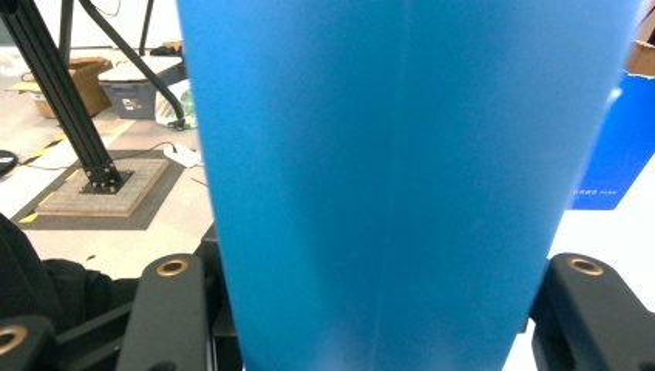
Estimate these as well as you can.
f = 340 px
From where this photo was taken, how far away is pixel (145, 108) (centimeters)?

About 223.2 centimeters

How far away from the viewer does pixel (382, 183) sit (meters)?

About 0.052 meters

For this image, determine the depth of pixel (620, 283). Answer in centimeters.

About 7.0 centimeters

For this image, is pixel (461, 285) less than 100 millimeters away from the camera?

Yes

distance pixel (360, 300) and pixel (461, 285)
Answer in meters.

About 0.019 meters

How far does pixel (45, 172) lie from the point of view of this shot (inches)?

About 69.2 inches

